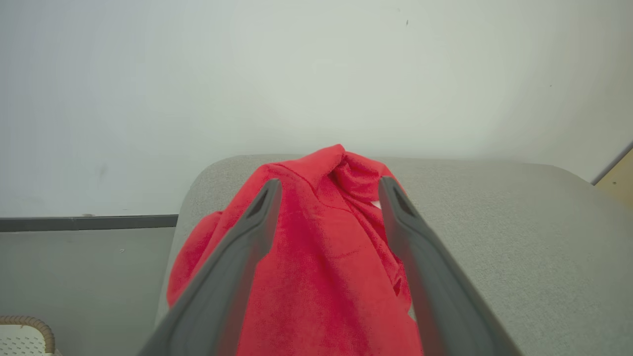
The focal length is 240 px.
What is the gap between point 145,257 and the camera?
539mm

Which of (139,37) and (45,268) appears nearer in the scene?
(139,37)

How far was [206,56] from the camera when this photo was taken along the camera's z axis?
0.42 meters

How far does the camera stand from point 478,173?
48.1 centimetres

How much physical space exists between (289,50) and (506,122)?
54.9 centimetres

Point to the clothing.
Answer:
[321,256]

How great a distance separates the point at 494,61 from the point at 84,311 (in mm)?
944

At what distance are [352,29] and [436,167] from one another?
11.54 inches

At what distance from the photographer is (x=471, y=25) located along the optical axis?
426 millimetres

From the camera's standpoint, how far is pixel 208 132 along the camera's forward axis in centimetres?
52.1

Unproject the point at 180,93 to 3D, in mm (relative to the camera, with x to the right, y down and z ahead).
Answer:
(-250, -157, 455)

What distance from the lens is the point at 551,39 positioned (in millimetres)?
455

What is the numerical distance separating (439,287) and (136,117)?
0.58 metres

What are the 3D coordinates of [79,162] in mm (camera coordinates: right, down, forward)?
(-526, -34, 533)

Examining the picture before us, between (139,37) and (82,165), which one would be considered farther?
(82,165)

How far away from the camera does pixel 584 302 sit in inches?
11.53

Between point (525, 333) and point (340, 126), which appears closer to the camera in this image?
point (525, 333)

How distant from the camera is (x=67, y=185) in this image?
572mm
